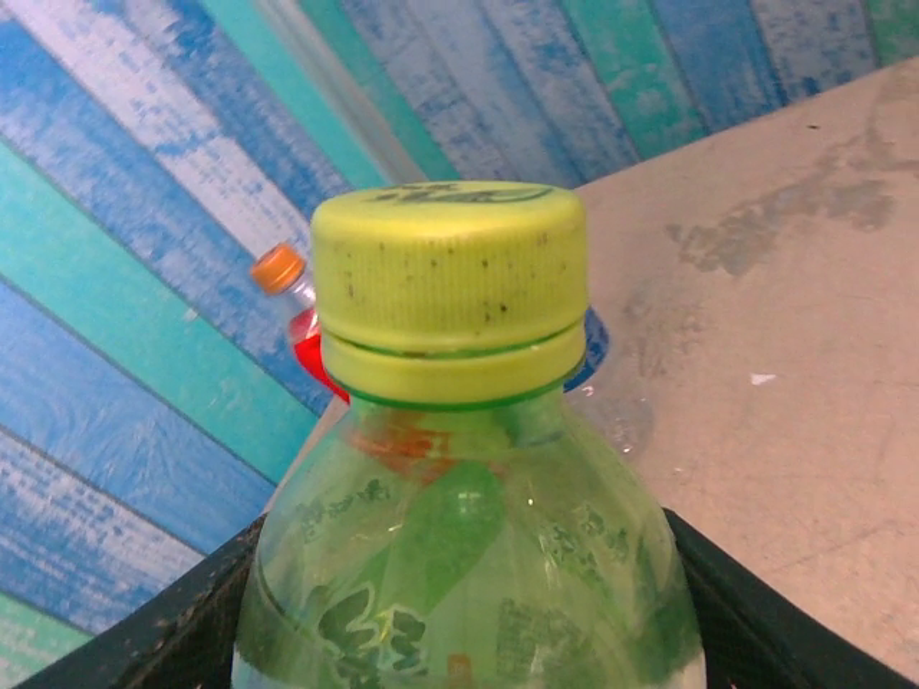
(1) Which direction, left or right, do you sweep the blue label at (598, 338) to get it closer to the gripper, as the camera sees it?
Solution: Left.
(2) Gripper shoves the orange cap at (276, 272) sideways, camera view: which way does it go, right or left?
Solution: Left.
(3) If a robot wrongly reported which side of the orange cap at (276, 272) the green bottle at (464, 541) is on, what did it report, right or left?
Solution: Left.
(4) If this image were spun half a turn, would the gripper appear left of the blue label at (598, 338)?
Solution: No.
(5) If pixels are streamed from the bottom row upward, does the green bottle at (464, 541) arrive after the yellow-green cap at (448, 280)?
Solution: No.
